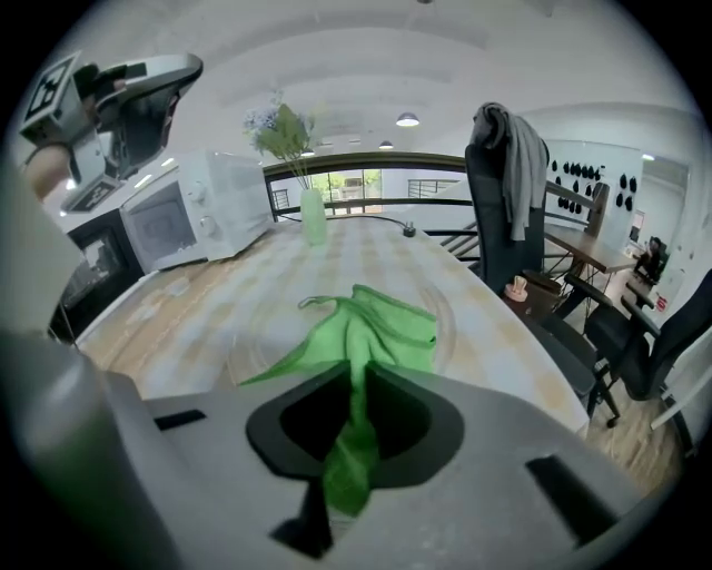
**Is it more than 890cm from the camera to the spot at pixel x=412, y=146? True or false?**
False.

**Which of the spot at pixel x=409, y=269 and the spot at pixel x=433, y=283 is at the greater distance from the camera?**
The spot at pixel x=409, y=269.

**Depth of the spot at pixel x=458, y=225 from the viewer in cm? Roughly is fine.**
234cm.

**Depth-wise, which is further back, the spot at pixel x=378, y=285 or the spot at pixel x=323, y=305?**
The spot at pixel x=378, y=285.

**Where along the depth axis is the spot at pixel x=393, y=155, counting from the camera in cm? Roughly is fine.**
67cm.

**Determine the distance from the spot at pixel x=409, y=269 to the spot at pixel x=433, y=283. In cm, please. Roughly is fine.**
5cm.

